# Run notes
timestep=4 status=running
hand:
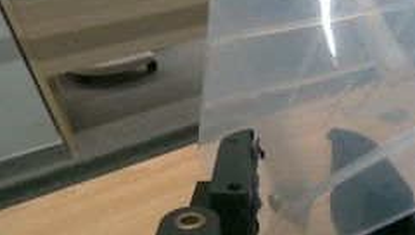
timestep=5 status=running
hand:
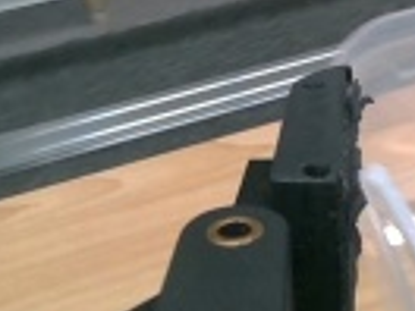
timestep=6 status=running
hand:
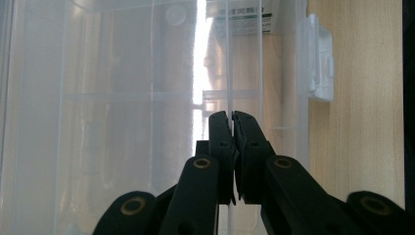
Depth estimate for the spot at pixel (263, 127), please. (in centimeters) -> 26 cm
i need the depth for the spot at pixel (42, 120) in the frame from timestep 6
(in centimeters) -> 28 cm
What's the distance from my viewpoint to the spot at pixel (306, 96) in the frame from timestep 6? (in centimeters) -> 16 cm
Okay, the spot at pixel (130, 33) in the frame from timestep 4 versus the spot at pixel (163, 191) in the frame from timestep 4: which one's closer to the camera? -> the spot at pixel (163, 191) in the frame from timestep 4
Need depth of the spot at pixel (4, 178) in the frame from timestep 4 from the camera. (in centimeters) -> 141 cm
